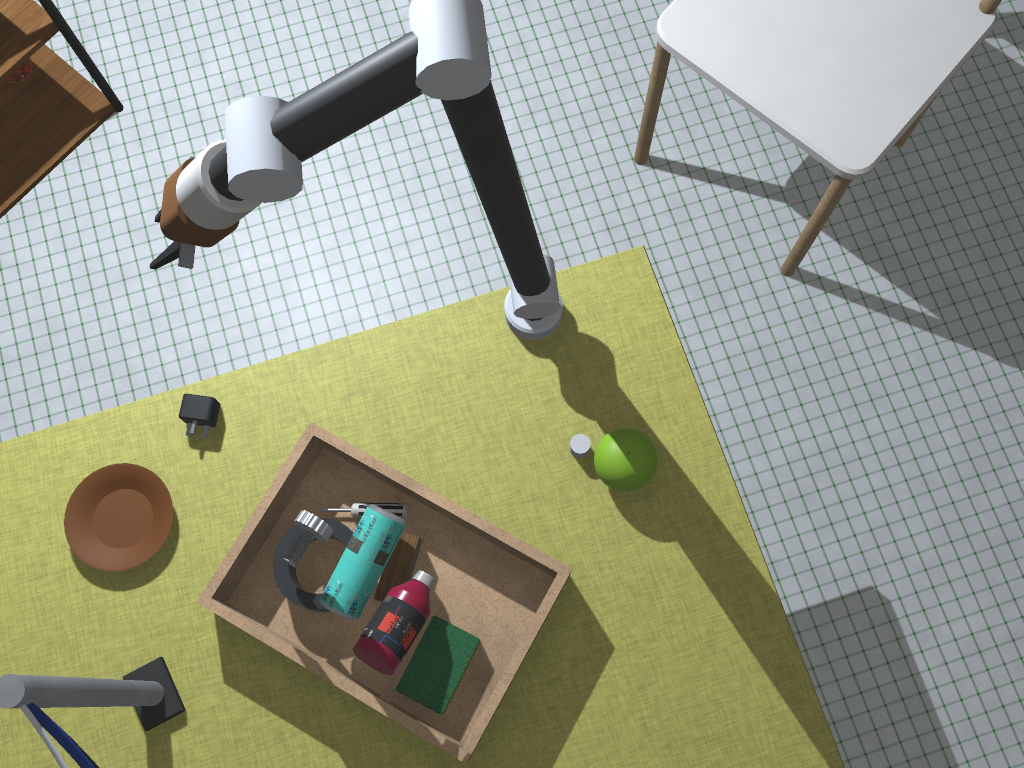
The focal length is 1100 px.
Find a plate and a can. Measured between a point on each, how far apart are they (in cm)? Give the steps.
Plate: pixel (118, 517), depth ≈ 144.4 cm
Can: pixel (362, 562), depth ≈ 131.8 cm
Offset in the image plane ≈ 33.9 cm
Depth offset = 144.4 - 131.8 = 12.6 cm
Straight-line distance = √(offset in the image plane² + depth offset²) = √(33.9² + 12.6²) = 36.2 cm
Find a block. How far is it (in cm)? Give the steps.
Position in the image: (399, 565)
Edge pixels: (386, 594), (416, 536)
Size in pixels = √((416 - 386)² + (594 - 536)²) = 65 px
Actual size ≈ 8.0 cm
Depth = focal length · actual size / size in pixels = 1100 · 8.0 / 65 = 135.4 cm
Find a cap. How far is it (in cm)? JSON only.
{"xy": [579, 445], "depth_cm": 143.7}
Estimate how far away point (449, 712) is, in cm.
137.2
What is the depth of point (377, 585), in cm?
141.6
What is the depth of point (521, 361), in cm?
150.0
